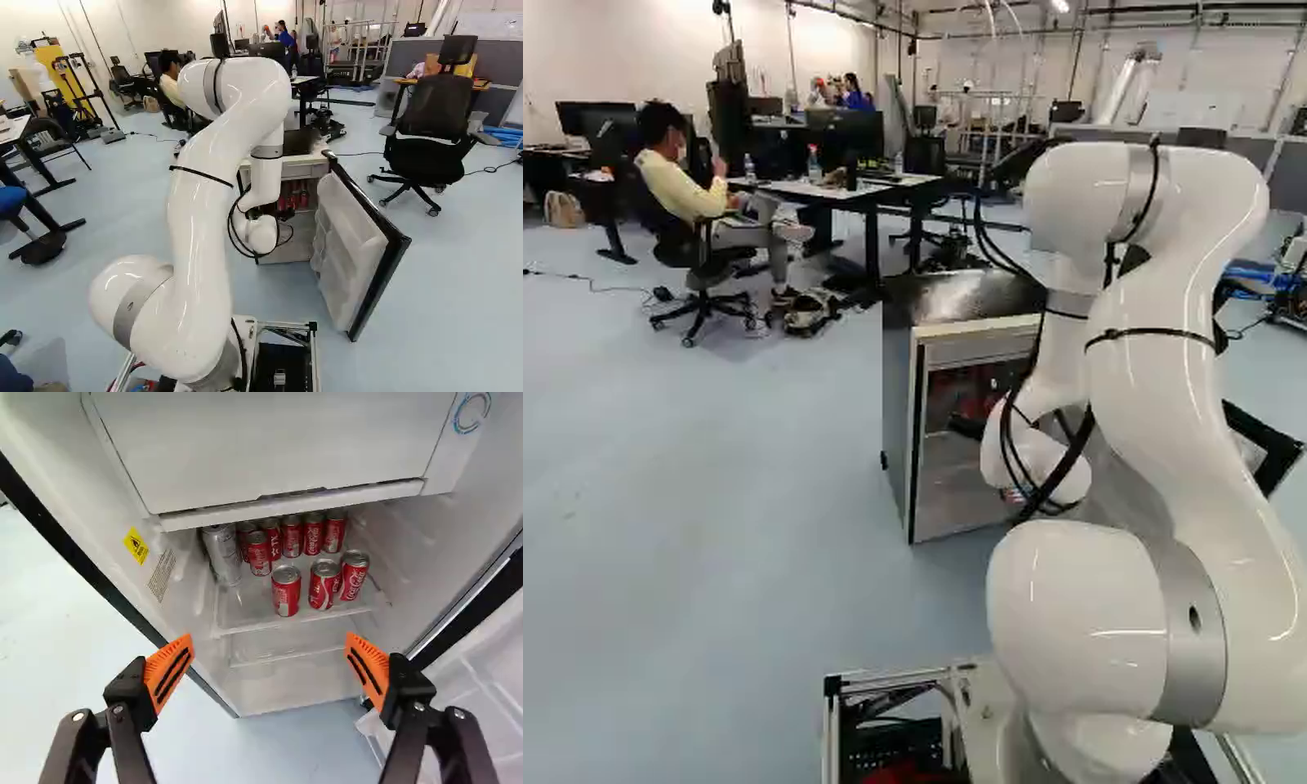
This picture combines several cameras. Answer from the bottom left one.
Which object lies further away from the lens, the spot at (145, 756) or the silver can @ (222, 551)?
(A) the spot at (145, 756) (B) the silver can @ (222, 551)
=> (B)
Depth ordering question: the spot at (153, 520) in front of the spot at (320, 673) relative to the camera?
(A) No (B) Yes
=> (B)
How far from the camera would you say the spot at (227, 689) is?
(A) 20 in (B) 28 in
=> (A)
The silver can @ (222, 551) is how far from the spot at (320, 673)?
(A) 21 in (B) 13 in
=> (A)
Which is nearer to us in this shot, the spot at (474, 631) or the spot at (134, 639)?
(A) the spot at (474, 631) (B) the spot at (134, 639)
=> (A)
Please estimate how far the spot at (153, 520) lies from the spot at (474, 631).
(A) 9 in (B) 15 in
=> (B)
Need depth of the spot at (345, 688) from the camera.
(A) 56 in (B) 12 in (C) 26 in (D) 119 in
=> (C)
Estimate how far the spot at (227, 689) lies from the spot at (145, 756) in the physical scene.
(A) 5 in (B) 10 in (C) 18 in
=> (C)
